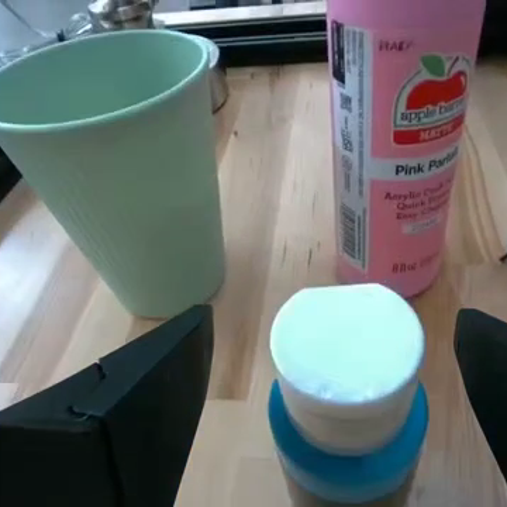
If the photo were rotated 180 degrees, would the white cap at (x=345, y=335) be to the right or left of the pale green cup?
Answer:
left
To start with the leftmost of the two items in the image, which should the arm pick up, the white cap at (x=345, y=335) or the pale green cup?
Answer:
the pale green cup
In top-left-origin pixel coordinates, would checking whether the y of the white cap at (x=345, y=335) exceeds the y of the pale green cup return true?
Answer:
yes
